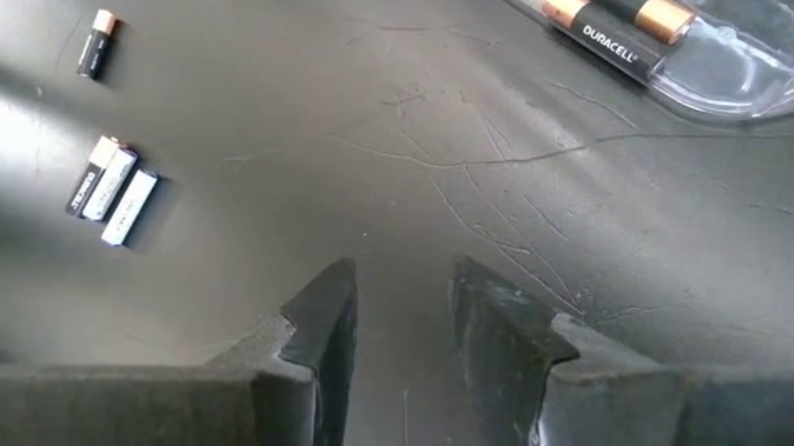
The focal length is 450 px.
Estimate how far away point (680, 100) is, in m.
0.142
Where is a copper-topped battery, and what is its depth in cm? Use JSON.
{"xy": [642, 6], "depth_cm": 14.8}
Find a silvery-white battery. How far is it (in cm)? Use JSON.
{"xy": [120, 224], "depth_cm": 23.5}
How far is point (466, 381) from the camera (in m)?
0.152
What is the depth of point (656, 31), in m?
0.146
